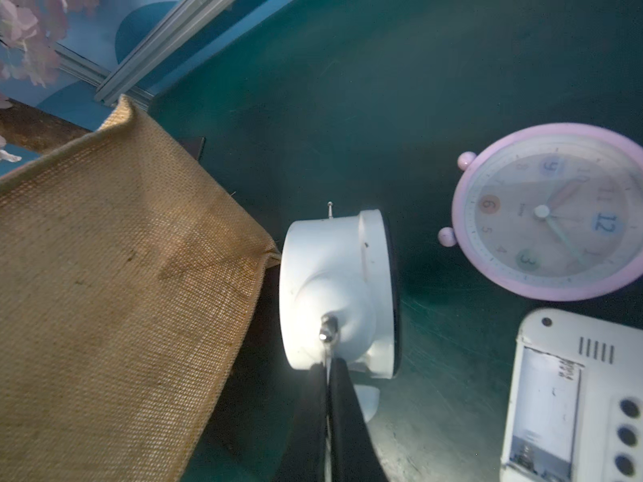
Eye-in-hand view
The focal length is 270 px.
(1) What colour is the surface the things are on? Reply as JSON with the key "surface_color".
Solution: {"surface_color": "dark green"}
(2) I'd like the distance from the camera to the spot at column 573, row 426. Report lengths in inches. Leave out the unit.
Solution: 4.8
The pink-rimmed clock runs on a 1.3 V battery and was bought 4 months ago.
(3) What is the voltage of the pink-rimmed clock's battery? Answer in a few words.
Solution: 1.3 V
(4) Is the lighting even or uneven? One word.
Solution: Uneven
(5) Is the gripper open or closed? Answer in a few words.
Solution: closed or nearly closed
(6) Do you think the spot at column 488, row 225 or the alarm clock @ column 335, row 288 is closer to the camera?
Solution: alarm clock @ column 335, row 288
